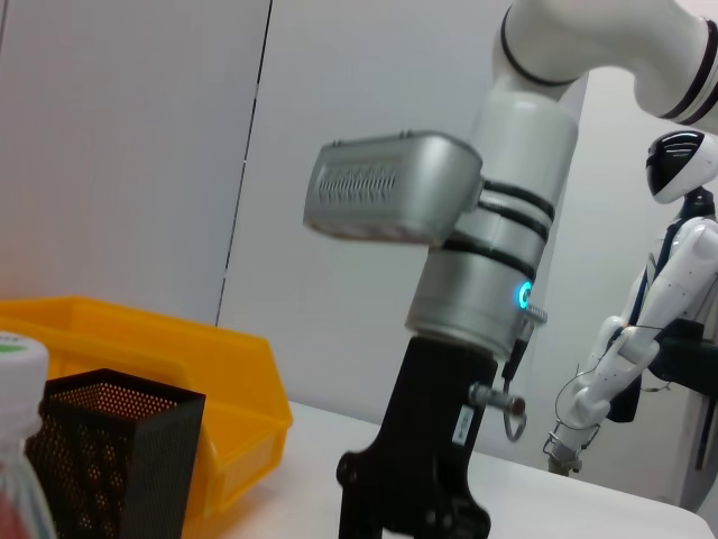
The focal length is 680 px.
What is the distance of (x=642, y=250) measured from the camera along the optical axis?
2.394 m

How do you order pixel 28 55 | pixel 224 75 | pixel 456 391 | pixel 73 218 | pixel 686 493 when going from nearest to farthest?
1. pixel 456 391
2. pixel 28 55
3. pixel 73 218
4. pixel 224 75
5. pixel 686 493

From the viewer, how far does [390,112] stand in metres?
0.837

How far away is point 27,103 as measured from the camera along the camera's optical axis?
0.533 metres

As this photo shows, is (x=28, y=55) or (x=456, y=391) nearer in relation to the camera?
(x=456, y=391)

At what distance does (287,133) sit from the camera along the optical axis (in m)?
0.877

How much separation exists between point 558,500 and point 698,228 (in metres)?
1.366

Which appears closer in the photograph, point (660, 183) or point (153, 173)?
point (153, 173)

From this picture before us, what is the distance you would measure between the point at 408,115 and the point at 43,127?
42.7 centimetres

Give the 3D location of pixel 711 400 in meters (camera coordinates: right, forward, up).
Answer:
(1.012, 1.940, -0.359)

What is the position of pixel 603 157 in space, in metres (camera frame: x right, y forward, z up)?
(0.888, 2.435, 0.407)

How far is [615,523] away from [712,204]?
63.31 inches

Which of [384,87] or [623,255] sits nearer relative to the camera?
[384,87]

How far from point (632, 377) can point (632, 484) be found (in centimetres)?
81.3

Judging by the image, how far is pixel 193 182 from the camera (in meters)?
0.789

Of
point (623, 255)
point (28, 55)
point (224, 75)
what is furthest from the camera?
point (623, 255)

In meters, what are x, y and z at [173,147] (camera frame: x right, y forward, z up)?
(-0.191, 0.735, 0.134)

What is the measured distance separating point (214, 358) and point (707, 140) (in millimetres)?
1845

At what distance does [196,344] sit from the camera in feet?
1.842

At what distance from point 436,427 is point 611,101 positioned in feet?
7.584

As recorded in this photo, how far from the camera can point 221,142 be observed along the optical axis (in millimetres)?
832

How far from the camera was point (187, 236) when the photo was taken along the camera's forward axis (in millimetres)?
798

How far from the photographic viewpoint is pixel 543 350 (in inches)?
98.05
